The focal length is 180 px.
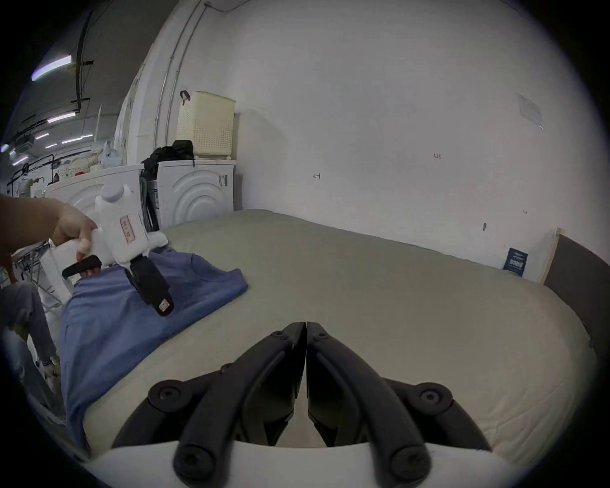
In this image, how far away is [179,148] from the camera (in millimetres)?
779

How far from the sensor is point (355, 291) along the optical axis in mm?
401

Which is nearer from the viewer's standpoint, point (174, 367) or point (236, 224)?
point (174, 367)

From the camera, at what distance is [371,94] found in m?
0.70

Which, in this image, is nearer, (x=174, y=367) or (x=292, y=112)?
(x=174, y=367)

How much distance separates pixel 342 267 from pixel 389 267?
158 mm

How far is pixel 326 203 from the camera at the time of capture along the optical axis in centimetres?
102.0

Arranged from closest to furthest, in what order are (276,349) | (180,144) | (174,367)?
(276,349)
(174,367)
(180,144)

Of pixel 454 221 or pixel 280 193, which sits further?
pixel 280 193

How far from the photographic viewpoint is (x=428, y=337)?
0.840 ft

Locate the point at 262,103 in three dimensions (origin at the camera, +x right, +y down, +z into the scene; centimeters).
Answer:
(-30.3, -100.4, 100.8)

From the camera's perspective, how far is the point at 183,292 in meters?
0.32

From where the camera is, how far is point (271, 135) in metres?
1.06

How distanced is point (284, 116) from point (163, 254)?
1.05 m

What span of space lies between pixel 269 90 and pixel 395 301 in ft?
4.67

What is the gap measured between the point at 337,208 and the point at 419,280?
639 mm

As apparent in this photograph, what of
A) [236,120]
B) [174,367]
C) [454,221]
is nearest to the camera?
[174,367]

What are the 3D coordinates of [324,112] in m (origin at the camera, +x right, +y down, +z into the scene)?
(0.110, -0.755, 0.854)

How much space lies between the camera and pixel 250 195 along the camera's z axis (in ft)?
4.21

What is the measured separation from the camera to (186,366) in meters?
0.18

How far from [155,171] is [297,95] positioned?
3.102 ft

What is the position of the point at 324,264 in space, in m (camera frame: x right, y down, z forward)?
(0.057, 0.058, 0.525)

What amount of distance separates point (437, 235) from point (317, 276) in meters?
0.72
